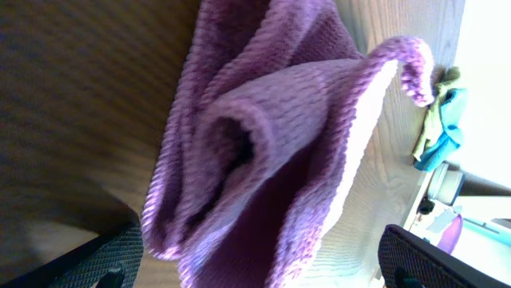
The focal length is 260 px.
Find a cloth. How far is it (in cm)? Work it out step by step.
Position in the image: (449, 142)
Endpoints: (430, 171), (467, 91)
Span in pixels = sqrt((467 - 430)**2 + (171 - 91)**2) = 88 px
Real span ~ 18.2 cm
Depth = focal length * real span / span in pixels = 260 * 18.2 / 88 = 53.8 cm
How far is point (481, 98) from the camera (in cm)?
69.3
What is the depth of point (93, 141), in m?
0.077
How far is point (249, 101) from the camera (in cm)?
6.5
